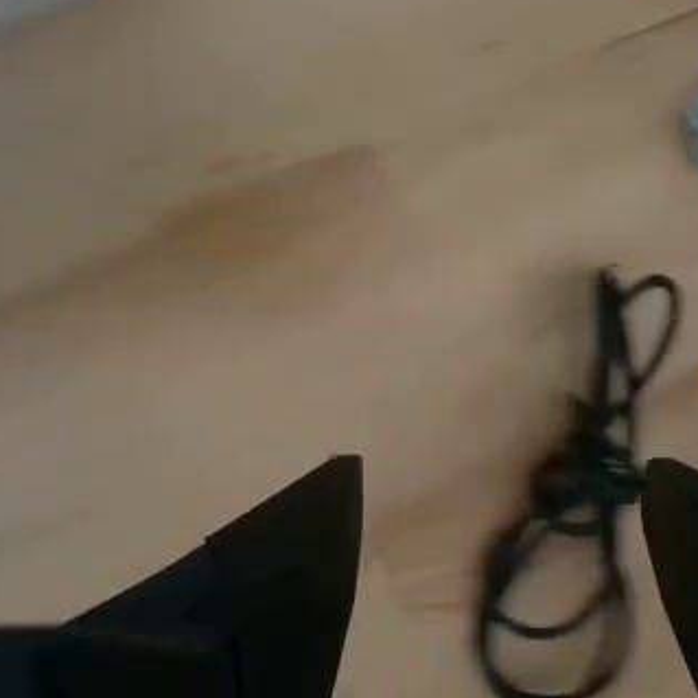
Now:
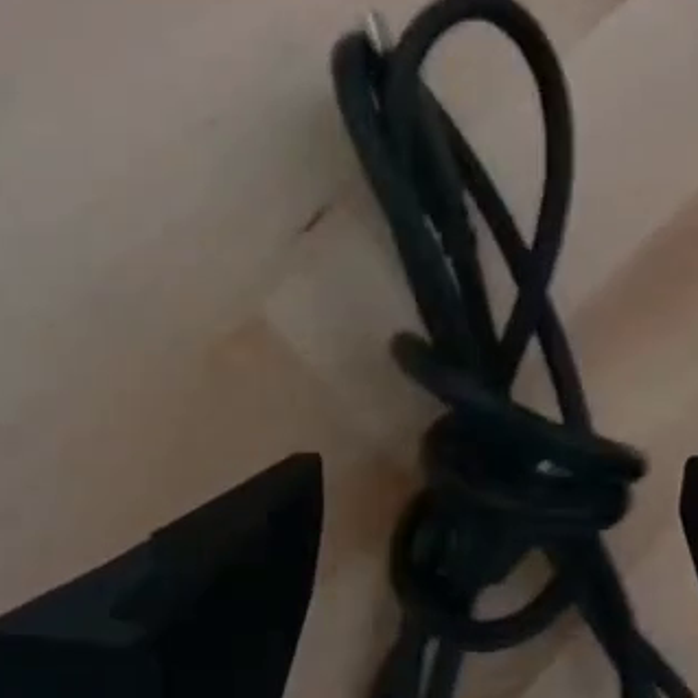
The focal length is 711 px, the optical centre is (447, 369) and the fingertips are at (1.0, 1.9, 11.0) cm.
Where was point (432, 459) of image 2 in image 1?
[569, 444]
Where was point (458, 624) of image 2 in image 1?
[553, 519]
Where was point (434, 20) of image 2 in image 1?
[644, 285]
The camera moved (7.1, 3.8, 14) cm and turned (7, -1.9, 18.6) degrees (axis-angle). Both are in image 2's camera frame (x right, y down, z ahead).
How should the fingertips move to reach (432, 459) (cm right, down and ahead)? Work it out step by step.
Same point in image 1: (569, 444)
Lens distortion: small
Without the rotation = (569, 444) rotated by (-7, 1.9, -18.6) degrees = (628, 485)
Parallax in x = 628 - 432 = 196 px
Pixels from centre = 628 - 447 = 181 px
Depth = (focal length * move right - pixels from centre * move ahead) / parallax = (711 * 7.1 - 181 * 14) / 196 = (5048.1 - 2534) / 196 = 2514.1 / 196 = 12.8 cm
Right of the camera = (x - centre x) * depth / focal length = (432 - 447) * 12.8 / 711 = -0.3 cm
Down from the camera = (y - centre y) * depth / focal length = (459 - 369) * 12.8 / 711 = 1.6 cm
Offset = (right, down, depth) - fingertips = (-0.3, 1.6, 12.8) - (1.0, 1.9, 11.0) = (-1.3, -0.3, 1.8) cm
Between the fingers? no
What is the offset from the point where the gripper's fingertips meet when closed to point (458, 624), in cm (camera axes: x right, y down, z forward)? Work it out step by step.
Same point in image 1: (553, 519)
Lens distortion: small
Without the rotation = (553, 519) rotated by (-7, 1.9, -18.6) degrees = (639, 565)
Parallax in x = 639 - 458 = 181 px
Pixels from centre = 639 - 447 = 192 px
Depth = (focal length * move right - pixels from centre * move ahead) / parallax = (711 * 7.1 - 192 * 14) / 181 = (5048.1 - 2688) / 181 = 2360.1 / 181 = 13.0 cm
Right of the camera = (x - centre x) * depth / focal length = (458 - 447) * 13.0 / 711 = 0.2 cm
Down from the camera = (y - centre y) * depth / focal length = (624 - 369) * 13.0 / 711 = 4.7 cm
Offset = (right, down, depth) - fingertips = (0.2, 4.7, 13.0) - (1.0, 1.9, 11.0) = (-0.8, 2.8, 2.0) cm
Between the fingers? no
